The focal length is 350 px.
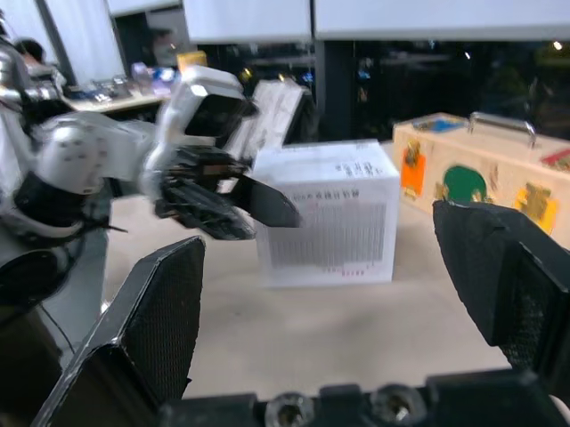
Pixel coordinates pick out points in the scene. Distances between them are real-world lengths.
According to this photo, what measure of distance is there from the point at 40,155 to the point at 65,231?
8.2cm

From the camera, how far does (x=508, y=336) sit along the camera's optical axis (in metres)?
0.073

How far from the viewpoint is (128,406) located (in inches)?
2.47

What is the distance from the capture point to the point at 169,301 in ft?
0.252

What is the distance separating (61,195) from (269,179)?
209mm

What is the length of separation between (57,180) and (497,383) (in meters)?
0.372

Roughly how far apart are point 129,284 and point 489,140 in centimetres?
54.0

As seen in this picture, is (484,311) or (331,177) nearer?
(484,311)

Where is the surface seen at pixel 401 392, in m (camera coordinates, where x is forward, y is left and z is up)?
(0.051, -0.018, -0.026)

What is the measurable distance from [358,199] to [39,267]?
0.339 metres

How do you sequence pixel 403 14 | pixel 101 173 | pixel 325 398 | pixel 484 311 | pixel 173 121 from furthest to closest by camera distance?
pixel 403 14
pixel 101 173
pixel 173 121
pixel 484 311
pixel 325 398

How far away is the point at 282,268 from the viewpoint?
1.389 ft

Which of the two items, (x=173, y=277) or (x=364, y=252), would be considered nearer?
(x=173, y=277)

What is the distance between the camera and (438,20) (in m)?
0.840

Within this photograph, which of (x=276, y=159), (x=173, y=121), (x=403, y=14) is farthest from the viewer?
(x=403, y=14)

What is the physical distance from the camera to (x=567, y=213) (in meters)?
0.379

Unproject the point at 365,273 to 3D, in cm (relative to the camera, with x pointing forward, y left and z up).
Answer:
(42.4, -10.3, -7.3)

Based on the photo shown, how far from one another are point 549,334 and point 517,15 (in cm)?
87.2

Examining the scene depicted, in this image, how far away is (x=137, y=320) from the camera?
0.209 ft

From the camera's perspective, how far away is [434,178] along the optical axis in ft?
1.708

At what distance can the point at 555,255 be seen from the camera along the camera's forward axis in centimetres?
6.5

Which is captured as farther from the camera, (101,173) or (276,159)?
(276,159)

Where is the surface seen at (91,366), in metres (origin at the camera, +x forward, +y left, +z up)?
(0.058, 0.031, -0.026)
